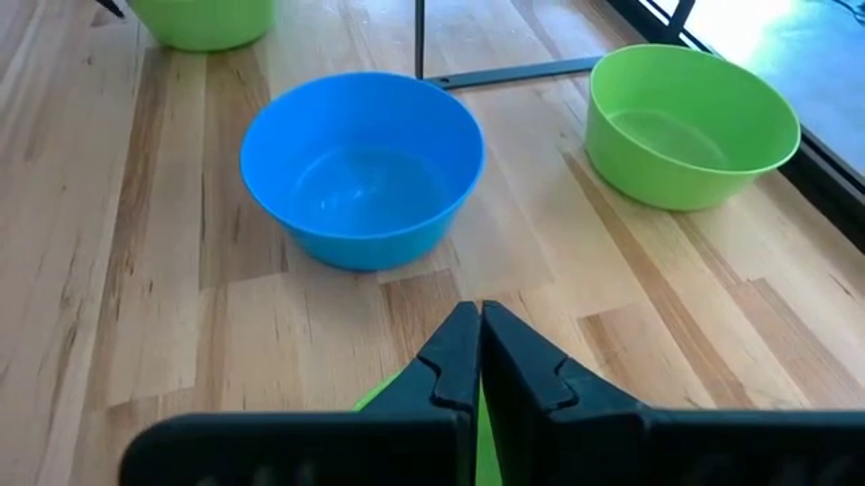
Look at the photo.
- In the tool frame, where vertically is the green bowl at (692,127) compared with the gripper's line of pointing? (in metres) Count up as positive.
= +0.026
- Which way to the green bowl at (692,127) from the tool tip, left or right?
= right
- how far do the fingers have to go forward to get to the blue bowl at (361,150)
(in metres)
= 0.182
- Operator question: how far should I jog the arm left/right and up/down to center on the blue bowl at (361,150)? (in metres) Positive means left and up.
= (+0.060, +0.015)
